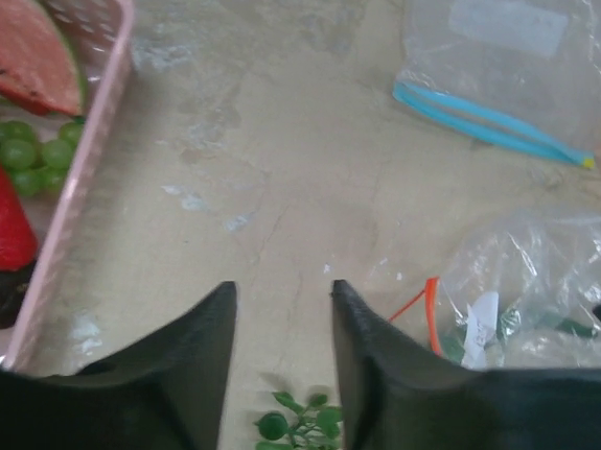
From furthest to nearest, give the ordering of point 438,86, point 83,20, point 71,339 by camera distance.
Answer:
point 438,86 > point 71,339 > point 83,20

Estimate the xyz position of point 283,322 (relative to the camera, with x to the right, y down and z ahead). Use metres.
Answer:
(-0.014, 0.081, 0.342)

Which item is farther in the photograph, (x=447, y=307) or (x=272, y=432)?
(x=447, y=307)

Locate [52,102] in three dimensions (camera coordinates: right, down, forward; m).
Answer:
(-0.152, -0.075, 0.248)

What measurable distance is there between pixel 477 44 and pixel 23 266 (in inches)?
16.14

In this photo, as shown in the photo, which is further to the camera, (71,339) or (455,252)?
(455,252)

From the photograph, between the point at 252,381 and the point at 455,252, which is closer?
the point at 252,381

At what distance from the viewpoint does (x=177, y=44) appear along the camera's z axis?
0.307 meters

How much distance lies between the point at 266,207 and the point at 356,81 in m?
0.134

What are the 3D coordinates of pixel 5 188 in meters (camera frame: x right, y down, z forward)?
(-0.166, -0.021, 0.229)

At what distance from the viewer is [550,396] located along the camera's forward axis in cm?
3.1

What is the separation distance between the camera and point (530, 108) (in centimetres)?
40.2

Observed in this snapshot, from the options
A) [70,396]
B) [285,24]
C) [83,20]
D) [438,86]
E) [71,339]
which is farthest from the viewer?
[438,86]

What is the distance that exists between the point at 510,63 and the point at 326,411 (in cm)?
37.3

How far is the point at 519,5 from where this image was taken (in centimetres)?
38.6

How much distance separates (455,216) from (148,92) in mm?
288

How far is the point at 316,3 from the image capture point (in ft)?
1.098

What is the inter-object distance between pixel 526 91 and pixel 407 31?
0.142 meters

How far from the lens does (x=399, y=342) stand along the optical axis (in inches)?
3.51

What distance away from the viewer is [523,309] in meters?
0.402

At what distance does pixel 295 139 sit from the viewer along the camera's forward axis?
1.103 ft

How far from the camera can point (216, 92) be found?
1.038 ft

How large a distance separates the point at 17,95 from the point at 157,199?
0.353 ft
